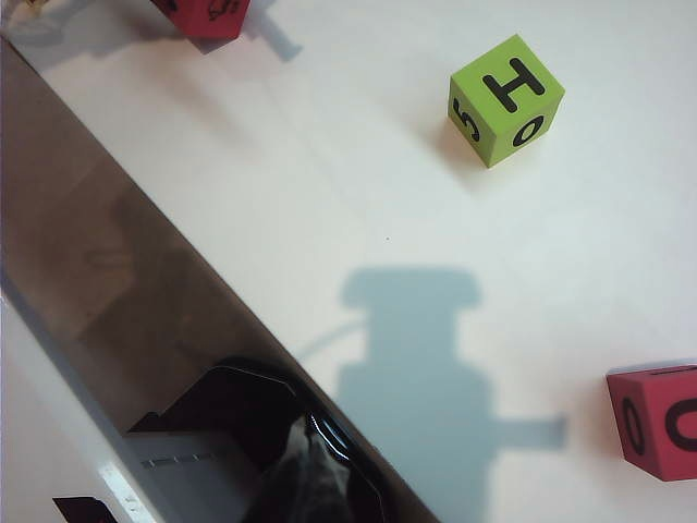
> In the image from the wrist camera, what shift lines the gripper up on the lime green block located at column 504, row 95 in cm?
Right: 9.6 centimeters, up: 0.8 centimeters
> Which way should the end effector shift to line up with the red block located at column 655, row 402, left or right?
Right
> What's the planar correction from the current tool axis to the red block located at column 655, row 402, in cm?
Right: 16.1 centimeters, down: 11.4 centimeters
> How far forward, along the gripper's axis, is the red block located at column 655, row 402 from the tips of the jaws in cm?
12.1 centimeters
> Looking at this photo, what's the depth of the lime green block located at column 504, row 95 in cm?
30.8 centimeters
